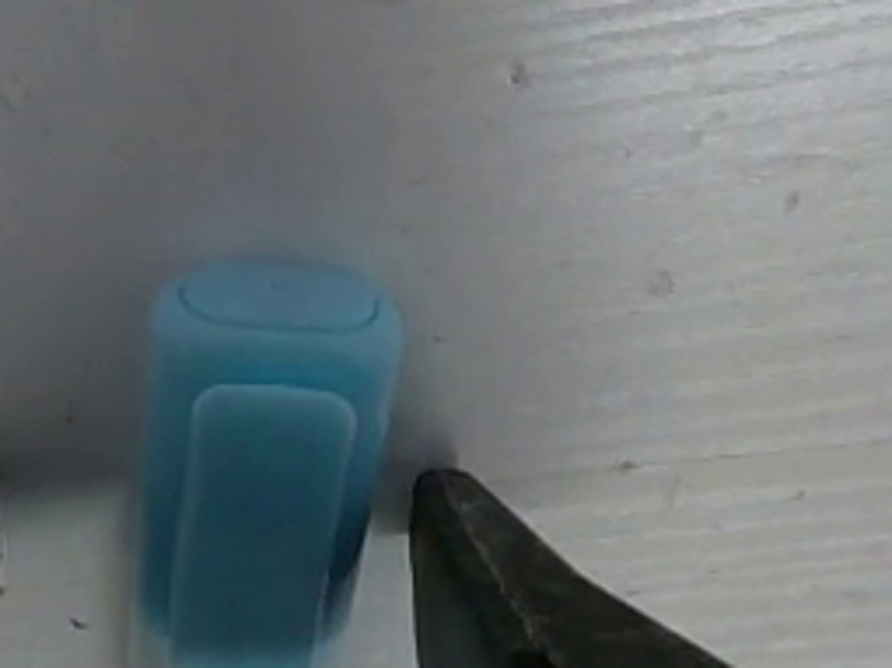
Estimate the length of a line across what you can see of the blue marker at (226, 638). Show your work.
Physical size ~ 2.1 cm
Edges: (133, 632), (332, 645)
Size in pixels = sqrt((332 - 133)**2 + (645 - 632)**2) = 199 px
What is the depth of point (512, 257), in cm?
13.2
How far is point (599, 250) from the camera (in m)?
0.131
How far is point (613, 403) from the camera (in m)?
0.142
